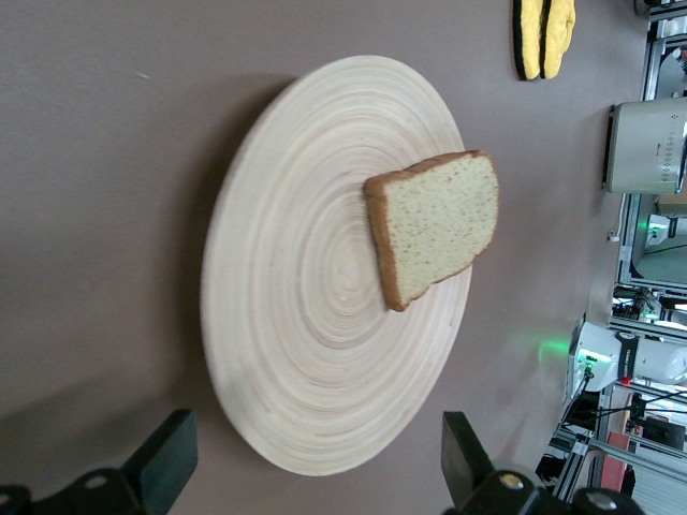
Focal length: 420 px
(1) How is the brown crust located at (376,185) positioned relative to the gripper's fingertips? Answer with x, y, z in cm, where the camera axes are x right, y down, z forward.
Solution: (3.2, -12.0, 14.7)
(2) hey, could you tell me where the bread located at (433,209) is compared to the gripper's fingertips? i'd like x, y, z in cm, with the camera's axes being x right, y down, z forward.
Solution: (8.2, -10.6, 18.3)
